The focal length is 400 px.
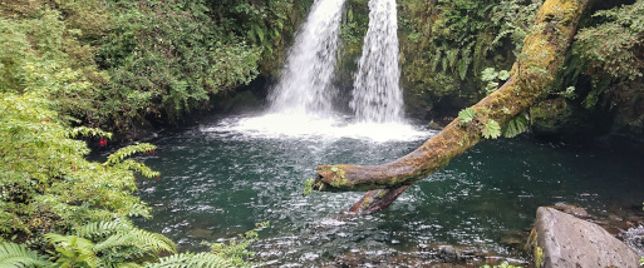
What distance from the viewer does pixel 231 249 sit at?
4.47 meters

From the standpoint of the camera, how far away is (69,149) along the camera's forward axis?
3.70 meters

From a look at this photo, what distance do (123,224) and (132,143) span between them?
7740 millimetres

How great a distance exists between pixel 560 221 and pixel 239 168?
6.57 meters

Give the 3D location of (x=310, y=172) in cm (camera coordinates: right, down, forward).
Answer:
(-18, 81, 893)

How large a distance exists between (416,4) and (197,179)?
8545mm

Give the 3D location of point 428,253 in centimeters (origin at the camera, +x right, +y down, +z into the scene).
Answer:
(153, 168, 563)

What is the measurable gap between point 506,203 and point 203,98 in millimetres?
7964

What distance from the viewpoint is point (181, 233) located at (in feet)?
21.3

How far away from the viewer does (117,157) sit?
428cm

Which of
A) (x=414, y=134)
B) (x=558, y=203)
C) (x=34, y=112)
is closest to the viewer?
(x=34, y=112)

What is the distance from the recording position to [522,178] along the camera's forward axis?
8171 millimetres

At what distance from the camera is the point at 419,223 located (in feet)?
21.5

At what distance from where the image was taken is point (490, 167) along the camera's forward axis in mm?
8964

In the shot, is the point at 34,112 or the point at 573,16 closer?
the point at 34,112

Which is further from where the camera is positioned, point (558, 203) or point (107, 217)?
point (558, 203)

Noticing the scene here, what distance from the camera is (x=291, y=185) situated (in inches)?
327

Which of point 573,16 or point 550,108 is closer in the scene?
point 573,16

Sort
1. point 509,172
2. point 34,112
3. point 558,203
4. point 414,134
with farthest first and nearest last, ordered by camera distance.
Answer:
1. point 414,134
2. point 509,172
3. point 558,203
4. point 34,112

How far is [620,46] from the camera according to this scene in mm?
5910

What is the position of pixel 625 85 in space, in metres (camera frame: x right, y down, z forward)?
(6.01, -0.94, 7.09)

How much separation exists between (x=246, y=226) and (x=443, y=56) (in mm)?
8004

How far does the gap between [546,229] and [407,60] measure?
8.65 metres
